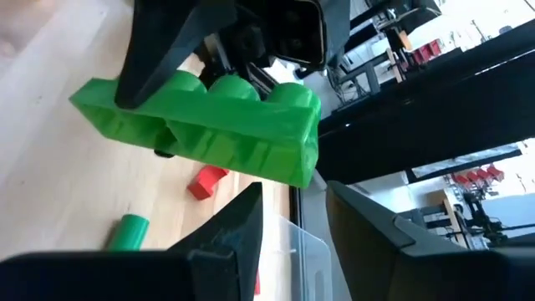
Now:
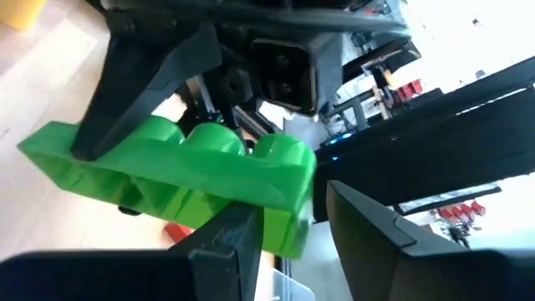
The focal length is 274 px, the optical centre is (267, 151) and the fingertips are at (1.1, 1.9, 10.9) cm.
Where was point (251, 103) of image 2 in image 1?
[264, 59]
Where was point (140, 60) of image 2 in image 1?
[164, 19]
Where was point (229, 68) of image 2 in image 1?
[243, 25]
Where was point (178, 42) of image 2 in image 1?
[196, 2]
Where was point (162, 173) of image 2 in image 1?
[192, 117]
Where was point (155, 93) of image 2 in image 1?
[180, 48]
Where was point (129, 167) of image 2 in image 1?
[164, 113]
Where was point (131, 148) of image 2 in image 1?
[164, 97]
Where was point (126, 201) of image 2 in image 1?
[160, 146]
